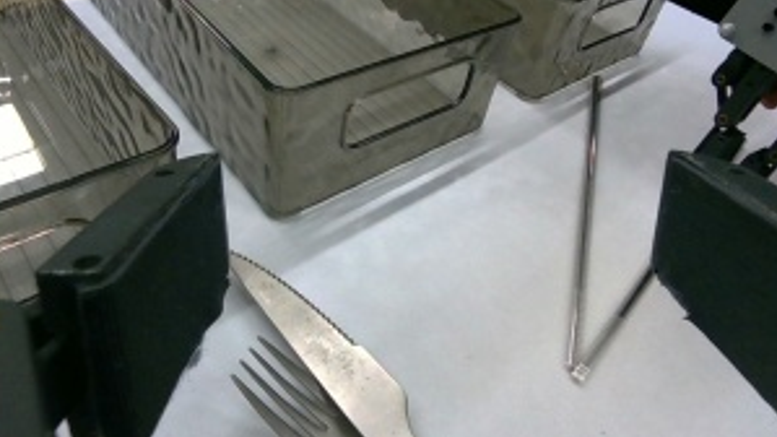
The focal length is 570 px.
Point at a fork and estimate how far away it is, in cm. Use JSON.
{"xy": [310, 425], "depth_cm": 19.5}
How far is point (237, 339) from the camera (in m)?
0.218
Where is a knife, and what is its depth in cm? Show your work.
Location: (362, 386)
Endpoints: (310, 366), (346, 337)
Apparent size = √((346 − 310)² + (366 − 337)²) = 46 px
True size ≈ 1.6 cm
Depth = focal length × true size / apparent size = 570 × 1.6 / 46 = 19.8 cm
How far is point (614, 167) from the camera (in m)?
0.339
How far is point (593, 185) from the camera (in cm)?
32.3
